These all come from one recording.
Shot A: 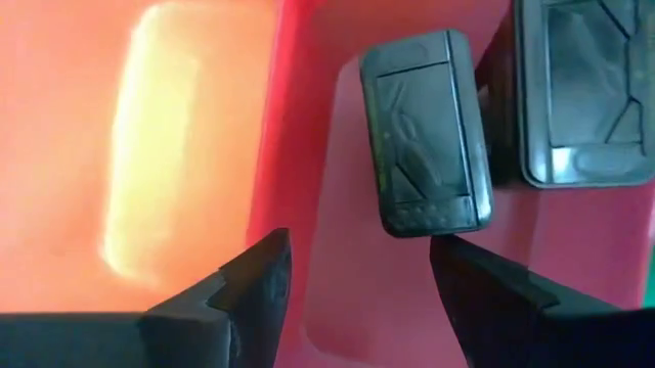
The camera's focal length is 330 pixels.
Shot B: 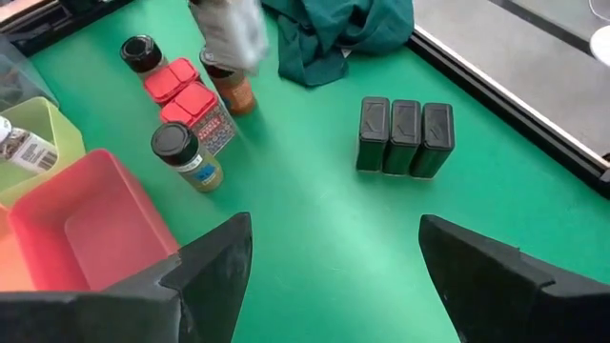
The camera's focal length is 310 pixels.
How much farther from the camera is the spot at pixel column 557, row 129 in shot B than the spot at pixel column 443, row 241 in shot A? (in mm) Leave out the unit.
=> 295
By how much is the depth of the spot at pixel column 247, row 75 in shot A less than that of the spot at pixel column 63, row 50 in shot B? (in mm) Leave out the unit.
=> 350
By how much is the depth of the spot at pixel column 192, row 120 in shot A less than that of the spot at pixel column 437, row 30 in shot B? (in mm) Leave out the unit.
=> 1446
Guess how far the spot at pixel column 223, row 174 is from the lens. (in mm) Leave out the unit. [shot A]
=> 200
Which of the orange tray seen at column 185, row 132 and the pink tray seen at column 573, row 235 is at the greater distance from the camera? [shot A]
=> orange tray
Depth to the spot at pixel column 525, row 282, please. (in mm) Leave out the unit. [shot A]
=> 69
